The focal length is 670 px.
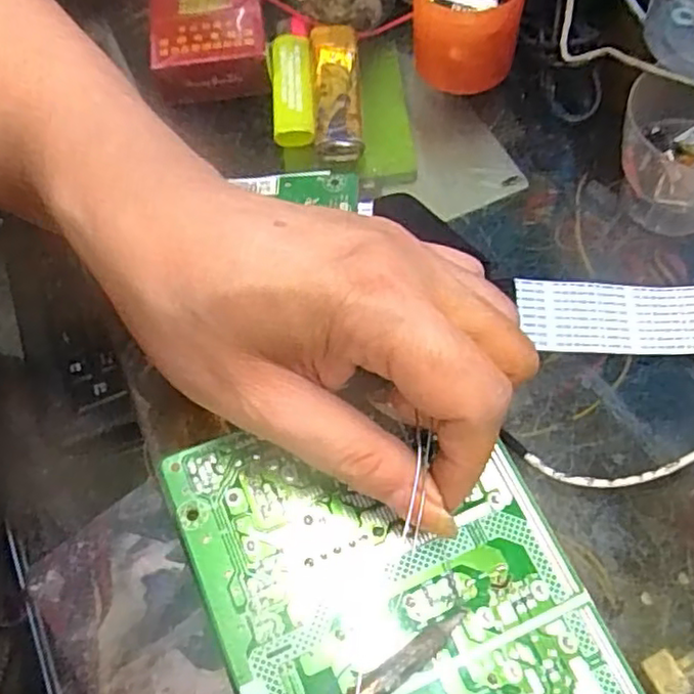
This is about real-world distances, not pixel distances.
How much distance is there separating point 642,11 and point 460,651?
26.8 centimetres

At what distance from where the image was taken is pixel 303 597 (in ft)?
0.683

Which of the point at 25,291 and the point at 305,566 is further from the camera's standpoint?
the point at 25,291

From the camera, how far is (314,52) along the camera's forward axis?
1.149ft

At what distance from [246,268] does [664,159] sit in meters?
0.191

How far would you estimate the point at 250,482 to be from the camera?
22.7cm

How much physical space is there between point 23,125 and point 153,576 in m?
0.231

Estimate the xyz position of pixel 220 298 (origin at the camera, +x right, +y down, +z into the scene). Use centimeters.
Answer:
(-3.5, -1.3, 18.9)

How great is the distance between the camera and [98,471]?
0.393 m

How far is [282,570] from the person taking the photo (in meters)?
0.212

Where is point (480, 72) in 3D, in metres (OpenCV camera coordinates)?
(0.065, -0.132, 0.336)

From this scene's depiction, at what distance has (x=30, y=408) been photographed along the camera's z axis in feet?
1.365

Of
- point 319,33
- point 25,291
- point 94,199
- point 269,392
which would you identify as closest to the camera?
point 269,392

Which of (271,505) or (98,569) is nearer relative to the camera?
(271,505)

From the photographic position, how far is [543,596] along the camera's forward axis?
0.682 ft

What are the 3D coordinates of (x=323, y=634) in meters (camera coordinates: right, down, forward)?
(-0.007, 0.090, 0.203)

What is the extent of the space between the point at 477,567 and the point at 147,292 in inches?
5.28

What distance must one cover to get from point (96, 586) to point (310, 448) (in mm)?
229

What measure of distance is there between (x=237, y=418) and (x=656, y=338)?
0.177 metres

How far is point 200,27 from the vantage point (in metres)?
0.349

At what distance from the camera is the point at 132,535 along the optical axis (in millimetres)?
372

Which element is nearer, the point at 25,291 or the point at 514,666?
the point at 514,666

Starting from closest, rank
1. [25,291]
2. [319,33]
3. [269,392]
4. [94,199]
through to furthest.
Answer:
[269,392] → [94,199] → [319,33] → [25,291]
